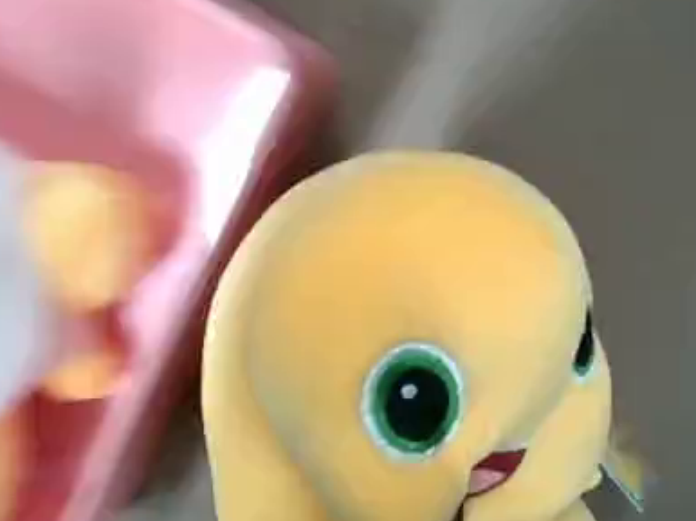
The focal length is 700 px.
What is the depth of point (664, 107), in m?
0.306
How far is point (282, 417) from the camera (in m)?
0.140
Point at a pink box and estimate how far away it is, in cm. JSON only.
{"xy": [210, 69], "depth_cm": 23.3}
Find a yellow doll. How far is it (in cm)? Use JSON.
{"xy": [406, 366], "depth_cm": 13.8}
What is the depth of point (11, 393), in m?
0.204
